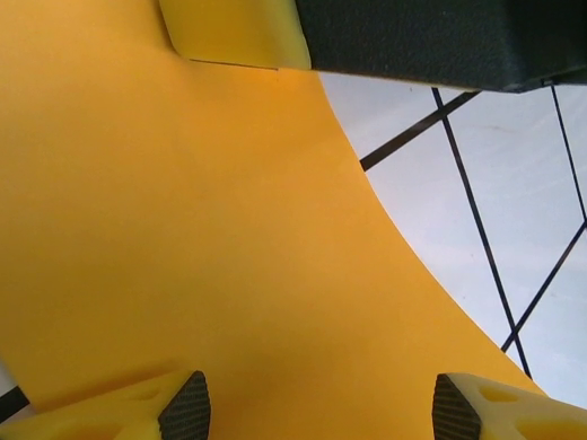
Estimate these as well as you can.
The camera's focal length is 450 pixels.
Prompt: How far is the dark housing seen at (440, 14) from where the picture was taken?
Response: Close to 0.06 metres.

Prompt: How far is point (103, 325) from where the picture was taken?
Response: Close to 0.09 metres.

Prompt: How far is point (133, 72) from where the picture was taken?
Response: Close to 0.09 metres.

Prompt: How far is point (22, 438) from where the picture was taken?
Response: Close to 0.06 metres.

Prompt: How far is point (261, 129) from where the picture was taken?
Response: Close to 0.11 metres.

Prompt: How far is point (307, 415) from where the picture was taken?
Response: Close to 0.11 metres.

